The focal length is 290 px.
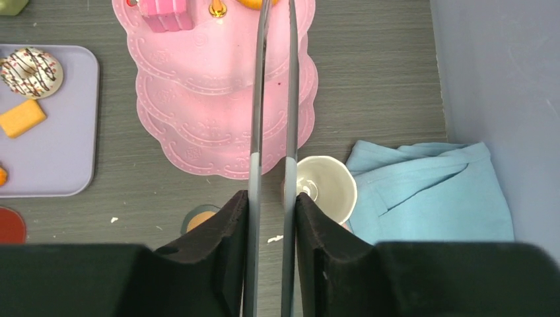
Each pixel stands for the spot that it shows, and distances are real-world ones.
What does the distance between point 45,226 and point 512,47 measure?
668mm

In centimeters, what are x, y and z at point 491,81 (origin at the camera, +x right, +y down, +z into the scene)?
(29.9, -11.2, 39.3)

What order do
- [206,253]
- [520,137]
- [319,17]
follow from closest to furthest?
[206,253], [520,137], [319,17]

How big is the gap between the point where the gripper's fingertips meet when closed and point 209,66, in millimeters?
130

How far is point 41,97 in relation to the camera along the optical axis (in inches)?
15.76

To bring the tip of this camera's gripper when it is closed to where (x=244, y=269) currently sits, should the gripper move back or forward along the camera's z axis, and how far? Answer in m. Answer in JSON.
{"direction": "back", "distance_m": 0.034}

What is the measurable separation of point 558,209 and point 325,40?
37.3 centimetres

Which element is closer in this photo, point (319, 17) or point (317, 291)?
point (317, 291)

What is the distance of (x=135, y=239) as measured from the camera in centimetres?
40.3

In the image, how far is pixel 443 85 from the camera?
1.513 ft

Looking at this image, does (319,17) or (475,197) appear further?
(319,17)

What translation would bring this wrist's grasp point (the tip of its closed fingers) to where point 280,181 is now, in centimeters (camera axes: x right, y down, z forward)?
(1.0, 1.2, 27.7)

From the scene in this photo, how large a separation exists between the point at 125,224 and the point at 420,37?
0.55m

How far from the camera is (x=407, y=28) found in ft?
1.54

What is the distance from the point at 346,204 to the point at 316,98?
7.36 inches

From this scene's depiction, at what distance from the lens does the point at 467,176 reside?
383mm

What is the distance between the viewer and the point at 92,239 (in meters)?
0.40

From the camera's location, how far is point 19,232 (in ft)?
1.29

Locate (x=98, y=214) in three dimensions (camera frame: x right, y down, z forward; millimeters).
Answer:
(-254, 74, 403)

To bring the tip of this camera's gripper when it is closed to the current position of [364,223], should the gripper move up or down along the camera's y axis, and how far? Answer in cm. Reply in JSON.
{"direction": "down", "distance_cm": 6.6}

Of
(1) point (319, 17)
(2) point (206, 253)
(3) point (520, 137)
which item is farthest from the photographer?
(1) point (319, 17)

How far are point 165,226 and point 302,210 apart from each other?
0.35m

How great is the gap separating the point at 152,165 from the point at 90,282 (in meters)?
0.42

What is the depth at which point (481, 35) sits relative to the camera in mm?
401

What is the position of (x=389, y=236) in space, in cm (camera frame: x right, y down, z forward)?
(15.7, 10.3, 39.7)

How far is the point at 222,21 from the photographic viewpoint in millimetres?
230

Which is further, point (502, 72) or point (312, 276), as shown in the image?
point (502, 72)
